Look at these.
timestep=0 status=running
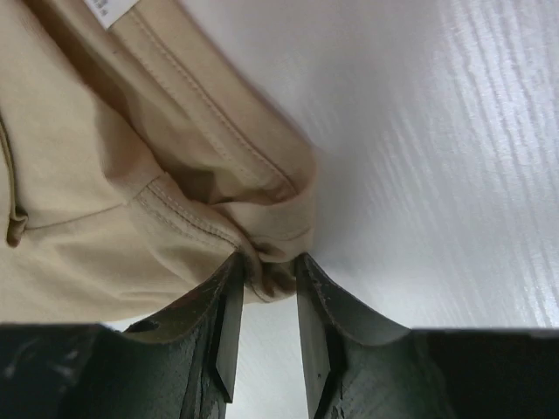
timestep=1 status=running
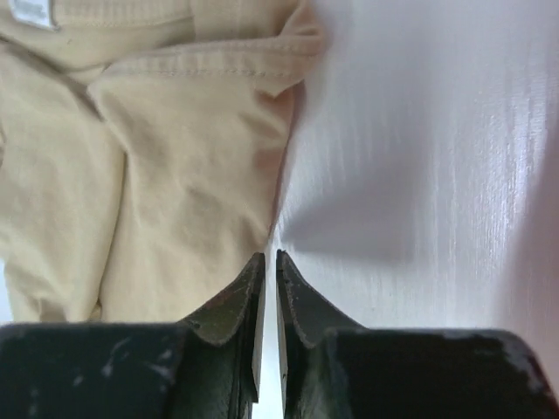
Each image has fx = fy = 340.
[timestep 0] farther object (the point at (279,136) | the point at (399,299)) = The point at (399,299)
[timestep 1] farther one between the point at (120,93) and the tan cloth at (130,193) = The tan cloth at (130,193)
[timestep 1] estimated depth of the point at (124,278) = 0.209m
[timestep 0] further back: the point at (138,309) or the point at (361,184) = The point at (138,309)
